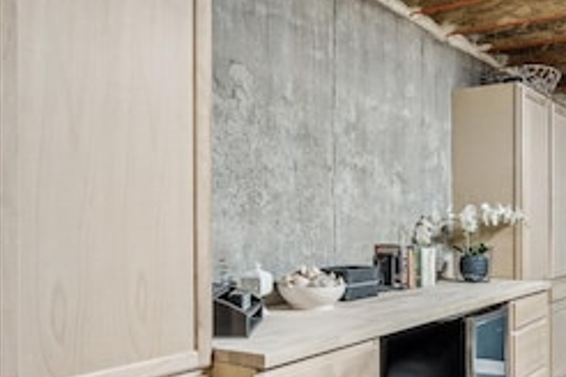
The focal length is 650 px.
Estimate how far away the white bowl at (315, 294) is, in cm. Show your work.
Opposite edges: (278, 292), (344, 291)
Physical size ≈ 25.1 cm
Size in the image = √((344 − 278)² + (292 − 291)²) = 66 px
Depth = focal length × physical size ÷ size in the image = 650 × 25.1 ÷ 66 = 247.2 cm
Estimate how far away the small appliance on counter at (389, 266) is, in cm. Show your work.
Opposite edges: (391, 243), (391, 289)
Physical size ≈ 22.5 cm
Size in the image = 289 − 243 = 46 px
Depth = focal length × physical size ÷ size in the image = 650 × 22.5 ÷ 46 = 317.9 cm
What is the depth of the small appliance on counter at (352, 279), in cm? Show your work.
Opposite edges: (323, 269), (378, 269)
Physical size ≈ 23.6 cm
Size in the image = 378 − 323 = 55 px
Depth = focal length × physical size ÷ size in the image = 650 × 23.6 ÷ 55 = 278.9 cm
